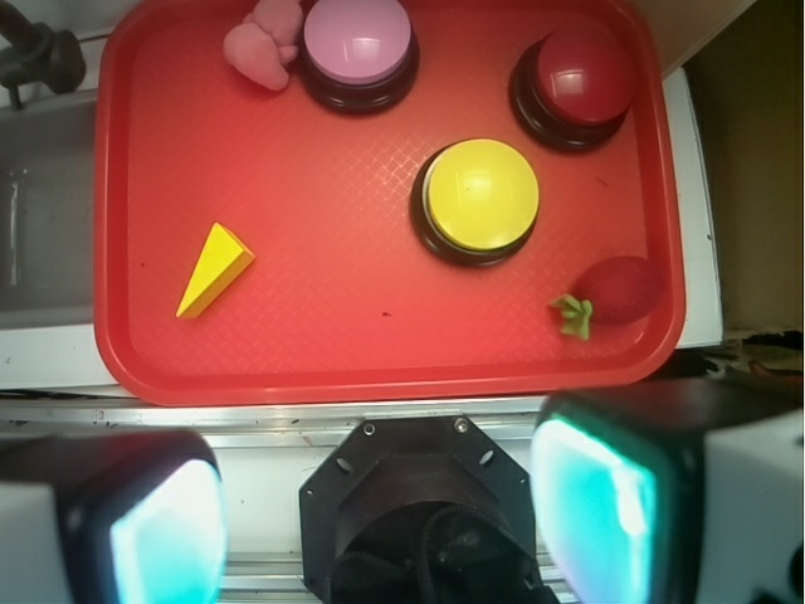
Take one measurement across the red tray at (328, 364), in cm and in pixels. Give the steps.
True size ≈ 41.1 cm
Opposite edges: (96, 203), (676, 203)
Apparent size = 676 − 96 = 580 px
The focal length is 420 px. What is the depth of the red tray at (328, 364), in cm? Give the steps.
Depth = focal length × true size ÷ apparent size = 420 × 41.1 ÷ 580 = 29.8 cm
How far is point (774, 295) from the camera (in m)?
0.268
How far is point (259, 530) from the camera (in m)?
0.281
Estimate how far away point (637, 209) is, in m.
0.299
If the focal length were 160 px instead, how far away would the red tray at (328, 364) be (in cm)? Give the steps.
Depth = focal length × true size ÷ apparent size = 160 × 41.1 ÷ 580 = 11.3 cm
